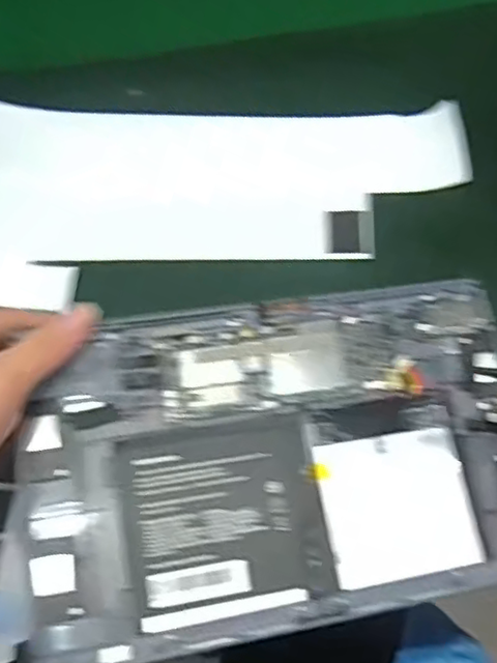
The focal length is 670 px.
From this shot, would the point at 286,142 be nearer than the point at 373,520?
No

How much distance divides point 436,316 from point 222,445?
5.52 inches

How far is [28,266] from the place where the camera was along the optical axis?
0.426 meters

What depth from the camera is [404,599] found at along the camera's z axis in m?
0.309

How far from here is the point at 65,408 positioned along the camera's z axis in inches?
13.14

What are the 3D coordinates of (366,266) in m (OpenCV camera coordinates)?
(0.074, -0.040, 0.423)

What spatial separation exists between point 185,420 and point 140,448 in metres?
0.026

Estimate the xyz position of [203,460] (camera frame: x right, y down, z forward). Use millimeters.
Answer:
(-22, 64, 330)

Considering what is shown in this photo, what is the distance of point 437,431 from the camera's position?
1.132ft

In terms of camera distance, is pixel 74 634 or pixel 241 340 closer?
pixel 74 634

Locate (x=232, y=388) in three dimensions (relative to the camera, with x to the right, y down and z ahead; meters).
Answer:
(-0.008, 0.030, 0.346)

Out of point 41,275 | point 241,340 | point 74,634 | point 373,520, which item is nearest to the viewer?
point 74,634

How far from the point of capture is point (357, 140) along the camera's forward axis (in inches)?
17.44

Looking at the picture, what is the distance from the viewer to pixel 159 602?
30.1cm

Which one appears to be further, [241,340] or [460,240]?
[460,240]

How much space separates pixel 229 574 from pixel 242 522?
0.025 m

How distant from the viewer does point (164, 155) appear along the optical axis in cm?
45.4

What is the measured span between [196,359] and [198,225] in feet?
0.385

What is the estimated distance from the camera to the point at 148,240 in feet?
1.423

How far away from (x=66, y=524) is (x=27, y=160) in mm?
249

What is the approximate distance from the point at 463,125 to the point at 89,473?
1.036ft

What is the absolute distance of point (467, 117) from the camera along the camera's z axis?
1.441 ft

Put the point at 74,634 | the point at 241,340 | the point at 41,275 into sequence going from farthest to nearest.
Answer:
the point at 41,275
the point at 241,340
the point at 74,634
